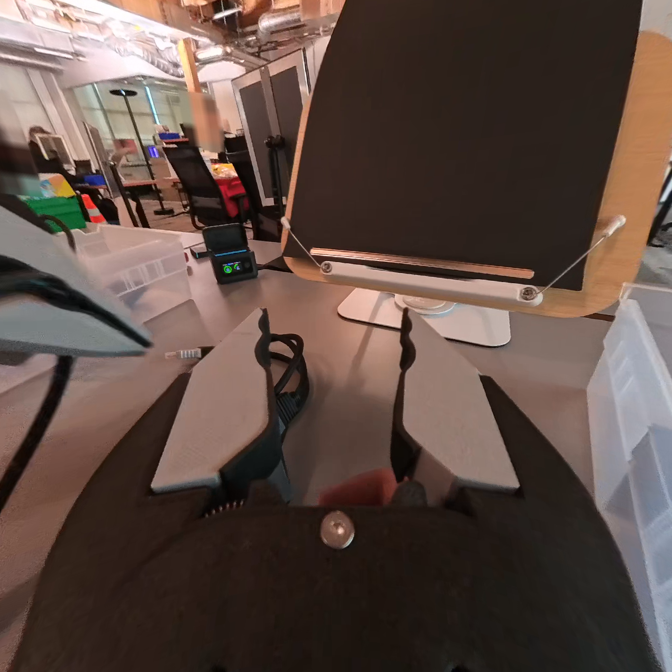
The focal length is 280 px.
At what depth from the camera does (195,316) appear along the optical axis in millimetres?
418

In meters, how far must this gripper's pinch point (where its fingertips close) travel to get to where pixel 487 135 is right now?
0.246

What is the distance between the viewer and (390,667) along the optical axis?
1.44 inches

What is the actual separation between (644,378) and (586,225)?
14.0cm

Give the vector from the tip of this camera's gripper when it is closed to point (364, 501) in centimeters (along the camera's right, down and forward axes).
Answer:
(1.9, 12.2, 3.3)

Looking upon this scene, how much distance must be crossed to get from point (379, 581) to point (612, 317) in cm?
50.0

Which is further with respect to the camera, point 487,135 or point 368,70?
point 368,70

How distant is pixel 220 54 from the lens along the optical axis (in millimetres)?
4999

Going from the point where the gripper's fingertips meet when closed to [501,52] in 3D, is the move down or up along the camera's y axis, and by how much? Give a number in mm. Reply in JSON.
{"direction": "up", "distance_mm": 254}

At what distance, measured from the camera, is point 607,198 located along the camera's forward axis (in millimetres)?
229

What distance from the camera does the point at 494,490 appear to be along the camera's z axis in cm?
6.0

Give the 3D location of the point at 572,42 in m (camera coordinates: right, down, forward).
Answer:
(0.206, -0.255, 0.245)

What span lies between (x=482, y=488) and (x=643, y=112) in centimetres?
33.8

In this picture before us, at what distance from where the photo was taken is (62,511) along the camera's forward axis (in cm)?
19.0

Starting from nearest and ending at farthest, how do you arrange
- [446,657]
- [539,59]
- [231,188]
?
[446,657] < [539,59] < [231,188]

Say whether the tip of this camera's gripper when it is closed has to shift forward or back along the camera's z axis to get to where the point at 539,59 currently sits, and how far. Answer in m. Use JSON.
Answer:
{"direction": "forward", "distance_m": 0.100}

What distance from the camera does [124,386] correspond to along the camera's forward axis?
29.4 centimetres

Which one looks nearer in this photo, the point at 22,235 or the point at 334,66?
the point at 22,235

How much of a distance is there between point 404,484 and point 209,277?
1.877ft

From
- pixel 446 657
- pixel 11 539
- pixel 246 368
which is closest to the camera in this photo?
pixel 446 657

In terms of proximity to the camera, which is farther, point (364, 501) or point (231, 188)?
point (231, 188)

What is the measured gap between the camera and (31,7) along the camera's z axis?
4069mm

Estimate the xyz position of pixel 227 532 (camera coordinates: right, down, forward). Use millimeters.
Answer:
(-19, 34, 49)

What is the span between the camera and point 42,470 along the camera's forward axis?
0.710 ft

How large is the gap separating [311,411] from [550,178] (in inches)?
11.39

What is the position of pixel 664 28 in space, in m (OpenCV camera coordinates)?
(4.097, -3.844, 3.521)

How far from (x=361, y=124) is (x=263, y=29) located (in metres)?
6.585
